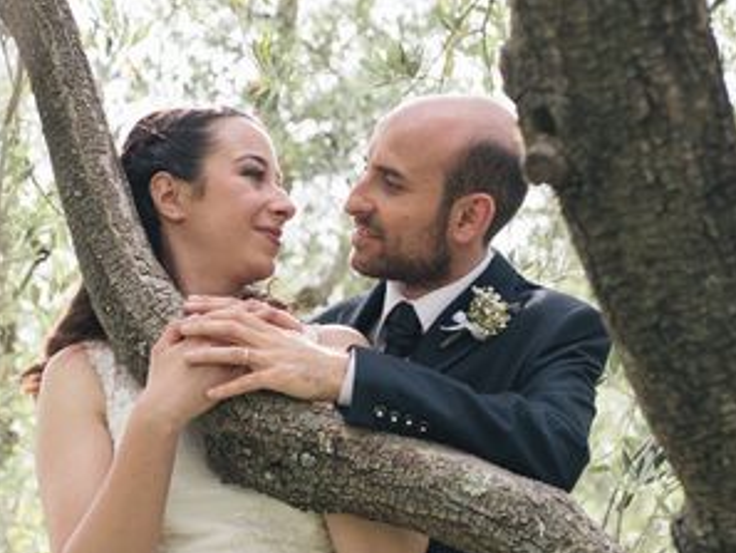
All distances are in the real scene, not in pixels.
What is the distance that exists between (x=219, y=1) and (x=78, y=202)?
2792 mm

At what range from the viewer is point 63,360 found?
2.88 meters

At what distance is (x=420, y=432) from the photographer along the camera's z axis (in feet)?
7.82

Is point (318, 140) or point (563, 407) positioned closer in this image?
point (563, 407)

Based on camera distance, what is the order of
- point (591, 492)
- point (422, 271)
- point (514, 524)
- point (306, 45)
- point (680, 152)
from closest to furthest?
point (680, 152)
point (514, 524)
point (422, 271)
point (306, 45)
point (591, 492)

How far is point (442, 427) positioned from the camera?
7.78 ft

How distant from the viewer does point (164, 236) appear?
2929mm

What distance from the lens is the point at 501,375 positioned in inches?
106

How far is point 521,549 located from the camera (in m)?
2.26

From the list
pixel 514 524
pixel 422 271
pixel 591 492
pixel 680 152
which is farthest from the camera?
pixel 591 492

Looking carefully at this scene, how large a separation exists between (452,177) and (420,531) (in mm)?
679

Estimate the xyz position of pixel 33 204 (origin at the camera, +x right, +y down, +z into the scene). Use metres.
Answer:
(-0.79, -0.17, 4.63)

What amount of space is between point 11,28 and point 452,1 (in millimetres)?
1679

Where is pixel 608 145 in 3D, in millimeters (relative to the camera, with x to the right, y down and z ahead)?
(209, -114, 1717)

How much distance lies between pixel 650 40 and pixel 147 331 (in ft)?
3.53

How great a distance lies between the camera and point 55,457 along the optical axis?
2.75m

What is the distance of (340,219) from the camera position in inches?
255

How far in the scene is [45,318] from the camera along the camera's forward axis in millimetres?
4770

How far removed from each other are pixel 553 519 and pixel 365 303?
86 cm

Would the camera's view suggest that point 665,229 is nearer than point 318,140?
Yes

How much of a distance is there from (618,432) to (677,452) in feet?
8.90

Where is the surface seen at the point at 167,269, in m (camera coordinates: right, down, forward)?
(-0.30, -0.01, 2.94)

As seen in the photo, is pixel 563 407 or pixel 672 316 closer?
pixel 672 316
